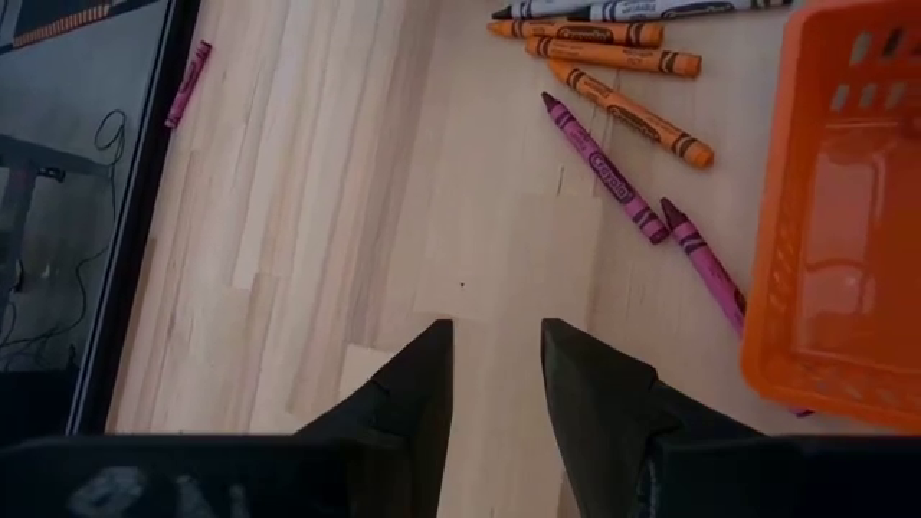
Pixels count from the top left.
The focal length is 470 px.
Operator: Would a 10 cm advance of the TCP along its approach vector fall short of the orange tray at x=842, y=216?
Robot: no
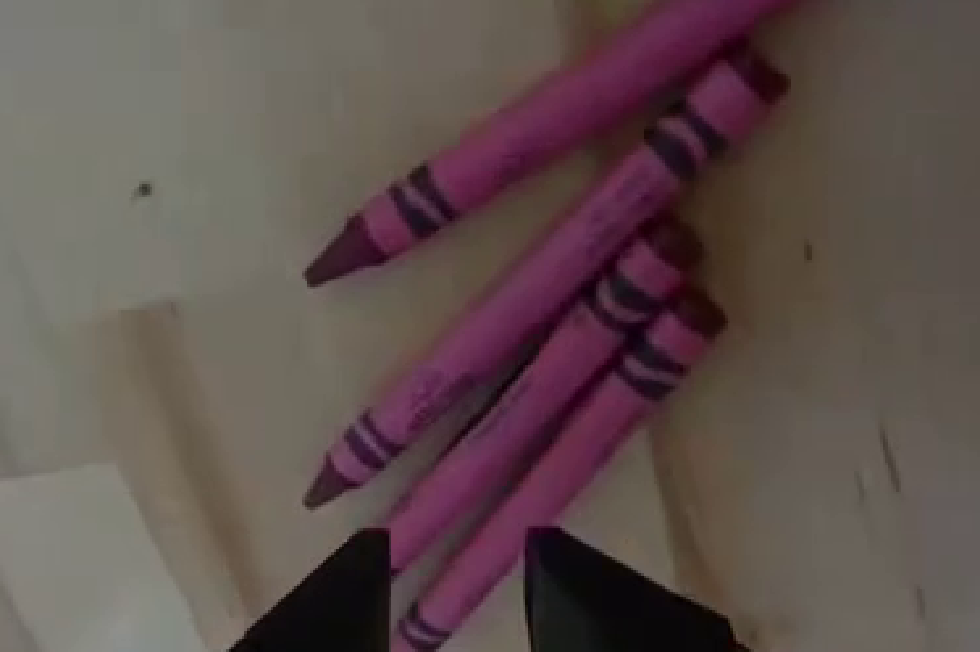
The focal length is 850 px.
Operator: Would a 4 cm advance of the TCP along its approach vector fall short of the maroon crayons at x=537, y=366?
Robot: no
